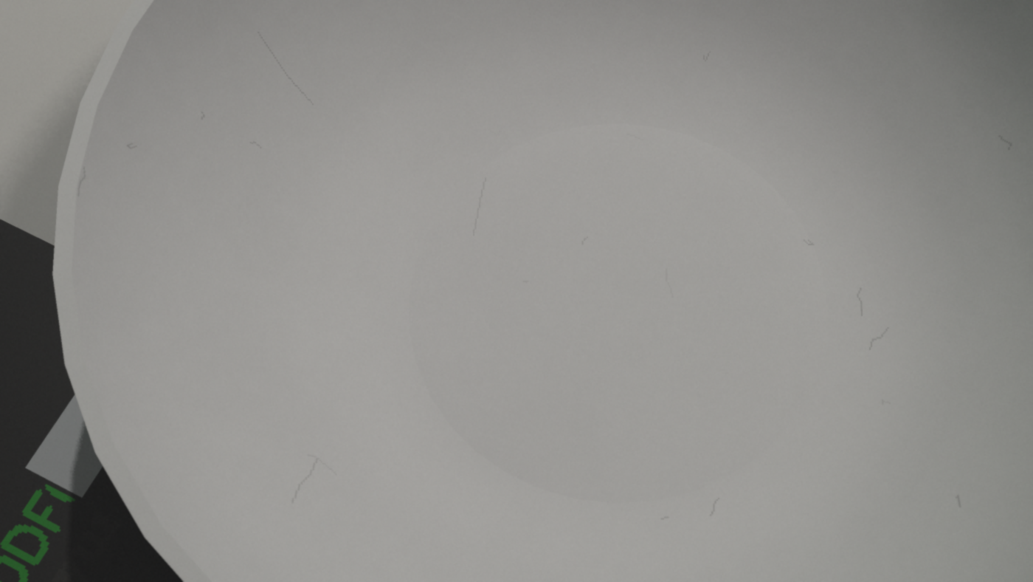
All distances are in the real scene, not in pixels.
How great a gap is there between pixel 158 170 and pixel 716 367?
0.103 m

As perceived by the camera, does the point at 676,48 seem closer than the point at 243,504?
No

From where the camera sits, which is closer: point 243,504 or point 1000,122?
point 243,504

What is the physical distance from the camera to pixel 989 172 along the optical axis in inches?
12.96

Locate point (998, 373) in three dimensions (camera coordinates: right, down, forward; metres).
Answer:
(0.082, 0.014, 0.314)

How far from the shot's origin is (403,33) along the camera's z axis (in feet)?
1.143

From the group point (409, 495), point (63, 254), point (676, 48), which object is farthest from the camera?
point (676, 48)

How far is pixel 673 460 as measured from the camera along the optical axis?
0.321 m

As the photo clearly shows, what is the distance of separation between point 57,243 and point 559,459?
9.2 centimetres

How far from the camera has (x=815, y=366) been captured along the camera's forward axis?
32.8 cm

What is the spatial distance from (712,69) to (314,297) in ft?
0.287

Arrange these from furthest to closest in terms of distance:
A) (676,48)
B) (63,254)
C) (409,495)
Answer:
(676,48) > (409,495) > (63,254)

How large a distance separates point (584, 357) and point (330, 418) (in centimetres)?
4.6

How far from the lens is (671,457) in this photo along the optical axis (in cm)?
32.1

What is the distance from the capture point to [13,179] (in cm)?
35.3

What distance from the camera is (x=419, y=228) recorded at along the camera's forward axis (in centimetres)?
34.2

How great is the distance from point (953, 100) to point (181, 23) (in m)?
0.138

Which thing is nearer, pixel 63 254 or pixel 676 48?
pixel 63 254

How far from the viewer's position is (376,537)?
0.308m

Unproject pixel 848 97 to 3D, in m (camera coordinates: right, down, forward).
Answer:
(0.062, -0.036, 0.345)

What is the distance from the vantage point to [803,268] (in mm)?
336

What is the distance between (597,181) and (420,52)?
1.63 inches

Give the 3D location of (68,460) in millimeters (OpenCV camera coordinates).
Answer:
(-79, 30, 328)
